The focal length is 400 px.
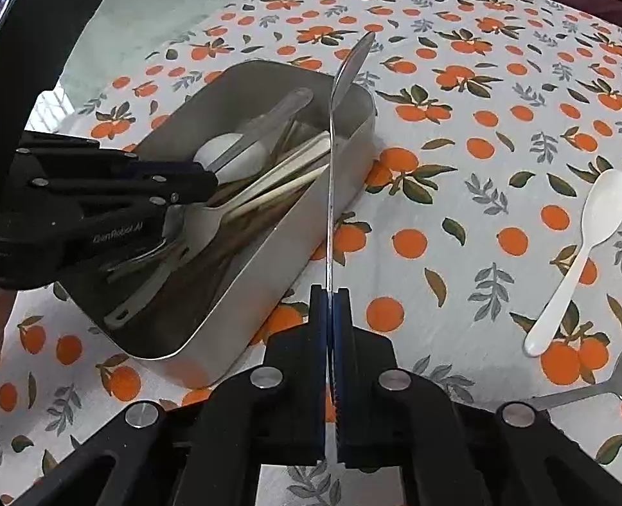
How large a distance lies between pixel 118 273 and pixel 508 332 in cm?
24.2

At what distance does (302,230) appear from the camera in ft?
0.688

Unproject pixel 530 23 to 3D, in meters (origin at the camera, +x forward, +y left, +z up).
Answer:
(0.374, -0.273, 0.277)

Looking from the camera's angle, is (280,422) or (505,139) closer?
(280,422)

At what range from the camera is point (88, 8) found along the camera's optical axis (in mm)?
92

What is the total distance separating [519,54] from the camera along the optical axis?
13.23 inches

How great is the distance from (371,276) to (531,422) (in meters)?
0.165

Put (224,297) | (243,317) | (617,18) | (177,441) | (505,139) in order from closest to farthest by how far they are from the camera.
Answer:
(177,441) → (224,297) → (243,317) → (505,139) → (617,18)

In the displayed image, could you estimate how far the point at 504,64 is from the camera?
0.327 m

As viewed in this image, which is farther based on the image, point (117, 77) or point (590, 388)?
point (117, 77)

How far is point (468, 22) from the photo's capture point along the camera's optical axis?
1.242 ft

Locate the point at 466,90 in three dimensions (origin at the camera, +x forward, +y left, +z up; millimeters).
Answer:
(309, -137, 140)

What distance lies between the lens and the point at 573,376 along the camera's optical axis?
0.177m

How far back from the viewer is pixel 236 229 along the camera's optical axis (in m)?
0.243

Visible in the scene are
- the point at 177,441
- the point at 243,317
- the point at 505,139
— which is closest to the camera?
the point at 177,441

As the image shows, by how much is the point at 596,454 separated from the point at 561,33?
46.1 cm

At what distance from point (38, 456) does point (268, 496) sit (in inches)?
5.81

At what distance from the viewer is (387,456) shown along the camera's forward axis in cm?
7.1

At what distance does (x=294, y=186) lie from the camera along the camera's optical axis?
245mm

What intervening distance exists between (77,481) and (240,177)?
224 millimetres

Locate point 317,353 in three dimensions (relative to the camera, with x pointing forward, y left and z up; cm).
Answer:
(9.7, -0.1, -2.5)

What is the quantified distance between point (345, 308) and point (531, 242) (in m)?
0.171

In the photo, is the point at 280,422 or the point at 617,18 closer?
the point at 280,422
